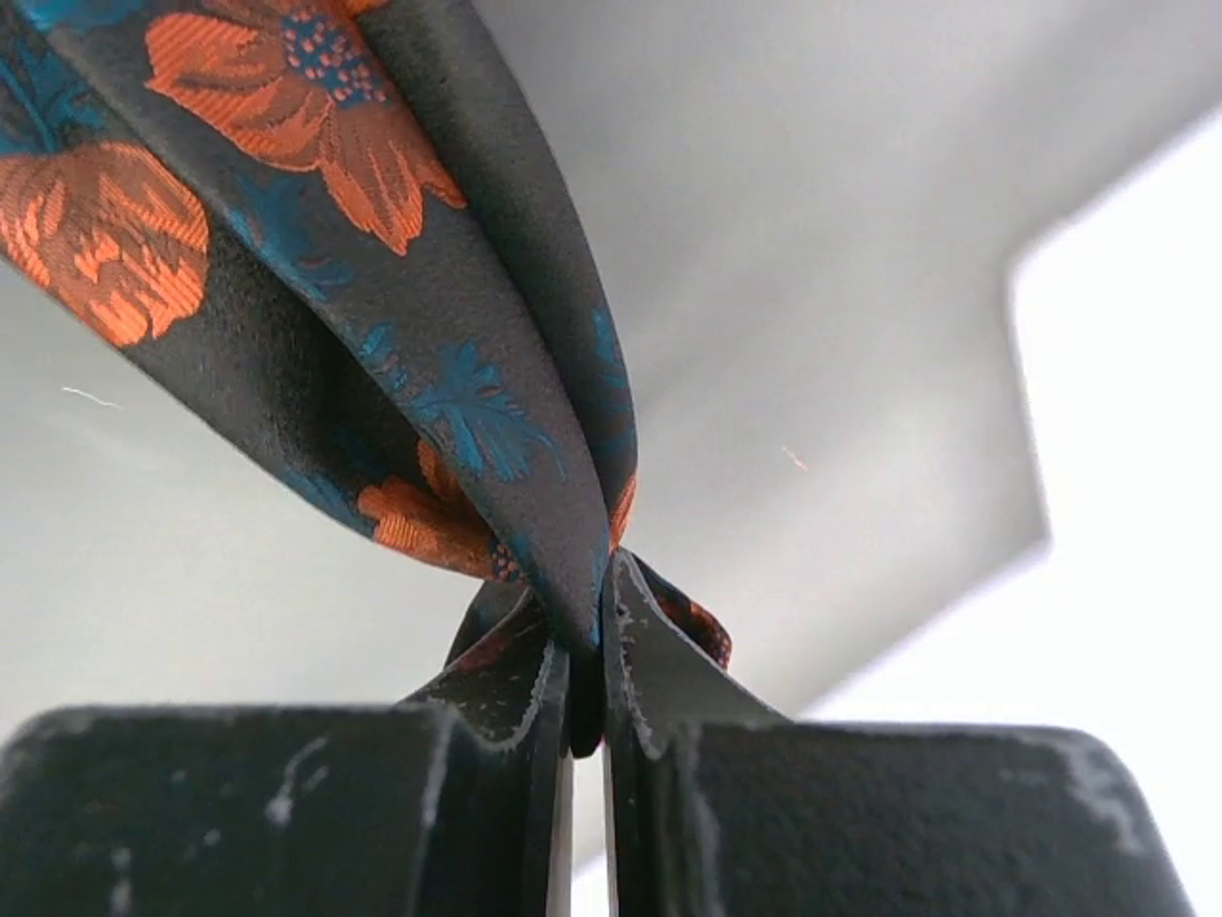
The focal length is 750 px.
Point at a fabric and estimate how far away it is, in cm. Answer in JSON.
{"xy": [298, 201], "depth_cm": 9.9}
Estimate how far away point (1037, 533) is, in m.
0.314
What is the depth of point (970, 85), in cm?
17.1
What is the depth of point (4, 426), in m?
0.137
